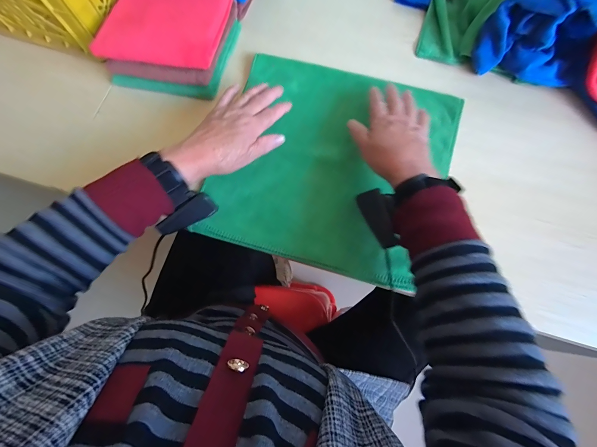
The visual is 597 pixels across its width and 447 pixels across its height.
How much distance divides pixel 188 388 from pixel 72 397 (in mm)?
65

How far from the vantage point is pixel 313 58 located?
53.7 cm

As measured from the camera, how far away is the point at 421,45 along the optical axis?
1.630 feet

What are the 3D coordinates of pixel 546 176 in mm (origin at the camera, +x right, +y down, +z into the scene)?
(376, -71, 438)

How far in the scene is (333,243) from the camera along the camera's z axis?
380 millimetres

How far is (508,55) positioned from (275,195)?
43.4 cm

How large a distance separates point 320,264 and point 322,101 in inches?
10.08

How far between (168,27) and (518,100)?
0.554 meters

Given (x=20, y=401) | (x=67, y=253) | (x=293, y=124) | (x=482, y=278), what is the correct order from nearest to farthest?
(x=20, y=401) < (x=482, y=278) < (x=67, y=253) < (x=293, y=124)

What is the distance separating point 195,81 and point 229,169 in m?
0.179

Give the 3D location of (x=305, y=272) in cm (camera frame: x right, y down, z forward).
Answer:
(2.5, 18.6, 109.6)

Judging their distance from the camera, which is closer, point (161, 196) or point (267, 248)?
point (161, 196)

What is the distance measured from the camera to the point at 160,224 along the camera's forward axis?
34.1cm

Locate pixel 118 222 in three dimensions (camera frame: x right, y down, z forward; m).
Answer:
(-0.198, -0.001, 0.319)

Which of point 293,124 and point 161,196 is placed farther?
point 293,124

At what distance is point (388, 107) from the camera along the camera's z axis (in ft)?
1.280

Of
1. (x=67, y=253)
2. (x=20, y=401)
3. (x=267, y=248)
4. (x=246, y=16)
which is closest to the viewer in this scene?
(x=20, y=401)

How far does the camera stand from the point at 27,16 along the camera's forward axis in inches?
18.28

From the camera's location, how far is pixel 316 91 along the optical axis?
1.501 ft

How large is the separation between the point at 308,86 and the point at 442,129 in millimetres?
218

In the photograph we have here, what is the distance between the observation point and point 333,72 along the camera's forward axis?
1.522 ft

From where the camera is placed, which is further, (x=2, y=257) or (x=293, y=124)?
(x=293, y=124)

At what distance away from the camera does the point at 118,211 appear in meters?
0.313
